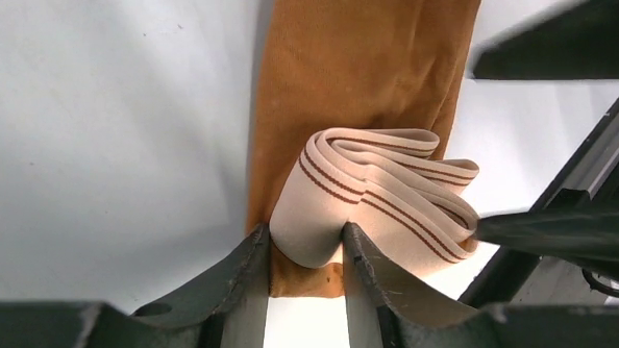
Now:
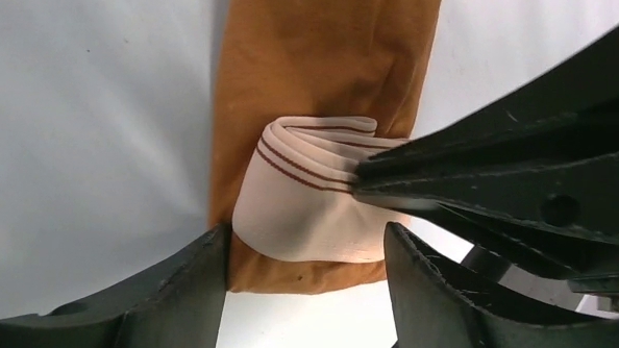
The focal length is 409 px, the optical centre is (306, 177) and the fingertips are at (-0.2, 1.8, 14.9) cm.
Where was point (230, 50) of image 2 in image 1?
[276, 46]
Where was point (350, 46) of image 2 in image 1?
[393, 44]
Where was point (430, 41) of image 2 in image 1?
[470, 37]
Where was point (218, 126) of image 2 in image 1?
[261, 122]
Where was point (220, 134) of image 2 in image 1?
[263, 131]
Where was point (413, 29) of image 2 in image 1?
[454, 27]
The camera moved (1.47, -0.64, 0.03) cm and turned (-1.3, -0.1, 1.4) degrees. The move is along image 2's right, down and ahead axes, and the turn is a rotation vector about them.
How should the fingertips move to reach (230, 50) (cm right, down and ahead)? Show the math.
Same point in image 1: (276, 46)
Lens distortion: small
Corrected for the turn = (276, 46) rotated by (1.3, 0.1, -1.4) degrees = (273, 36)
Shift in x = 273 − 230 = 43 px
Pixels from centre = 273 − 306 = -33 px
Depth = (focal length × move right − pixels from centre × move ahead) ÷ shift = (409 × 1.47 − (-33) × 0.03) ÷ 43 = (601.23 − (-0.99)) ÷ 43 = 602.22 ÷ 43 = 14.0 cm
Right of the camera = (x − centre x) × depth ÷ focal length = (230 − 306) × 14.0 ÷ 409 = -2.6 cm
Down from the camera = (y − centre y) × depth ÷ focal length = (50 − 177) × 14.0 ÷ 409 = -4.3 cm
Offset = (right, down, depth) − fingertips = (-2.6, -4.3, 14.0) − (-0.2, 1.8, 14.9) = (-2.4, -6.1, -0.9) cm
Would closing now pinch that exact spot? no
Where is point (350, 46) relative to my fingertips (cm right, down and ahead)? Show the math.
Same point in image 1: (393, 44)
Lens distortion: small
Corrected for the turn = (393, 44) rotated by (1.3, 0.1, -1.4) degrees = (391, 31)
Shift in x = 391 − 350 = 41 px
Pixels from centre = 391 − 306 = 85 px
Depth = (focal length × move right − pixels from centre × move ahead) ÷ shift = (409 × 1.47 − 85 × 0.03) ÷ 41 = (601.23 − 2.55) ÷ 41 = 598.68 ÷ 41 = 14.6 cm
Right of the camera = (x − centre x) × depth ÷ focal length = (350 − 306) × 14.6 ÷ 409 = 1.6 cm
Down from the camera = (y − centre y) × depth ÷ focal length = (46 − 177) × 14.6 ÷ 409 = -4.7 cm
Offset = (right, down, depth) − fingertips = (1.6, -4.7, 14.6) − (-0.2, 1.8, 14.9) = (1.8, -6.5, -0.3) cm
Would closing now pinch that exact spot? no
